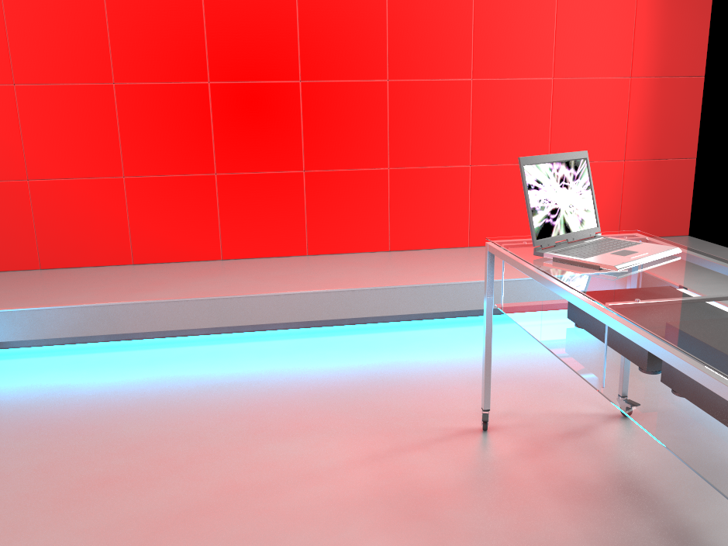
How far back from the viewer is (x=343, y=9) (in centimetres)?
381

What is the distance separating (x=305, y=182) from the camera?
400cm

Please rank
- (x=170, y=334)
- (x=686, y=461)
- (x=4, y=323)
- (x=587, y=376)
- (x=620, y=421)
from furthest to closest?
(x=170, y=334) > (x=4, y=323) > (x=620, y=421) > (x=587, y=376) > (x=686, y=461)

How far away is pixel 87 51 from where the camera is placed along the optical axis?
144 inches

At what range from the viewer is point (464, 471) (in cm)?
216

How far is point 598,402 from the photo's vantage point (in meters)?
2.63

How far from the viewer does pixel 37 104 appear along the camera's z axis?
3.68 meters

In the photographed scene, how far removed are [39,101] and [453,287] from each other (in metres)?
2.39

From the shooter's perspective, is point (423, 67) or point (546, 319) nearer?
point (546, 319)

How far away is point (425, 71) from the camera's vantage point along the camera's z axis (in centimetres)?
396

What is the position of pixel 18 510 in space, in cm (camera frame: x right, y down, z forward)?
(-101, 69, 201)

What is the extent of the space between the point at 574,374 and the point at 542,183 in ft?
3.85

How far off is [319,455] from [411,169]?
2.22 metres

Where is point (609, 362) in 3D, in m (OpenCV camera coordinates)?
(0.63, 0.23, 1.75)

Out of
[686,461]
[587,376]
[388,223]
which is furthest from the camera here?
[388,223]

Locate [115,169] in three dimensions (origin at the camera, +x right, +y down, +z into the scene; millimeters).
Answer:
(-1374, -571, 3823)

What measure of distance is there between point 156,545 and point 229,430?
2.17 feet

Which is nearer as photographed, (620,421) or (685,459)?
(685,459)

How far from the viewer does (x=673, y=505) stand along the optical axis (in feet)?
6.42

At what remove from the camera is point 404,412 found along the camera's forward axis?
2.59 meters

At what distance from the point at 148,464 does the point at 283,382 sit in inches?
29.6

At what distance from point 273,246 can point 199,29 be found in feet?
4.11
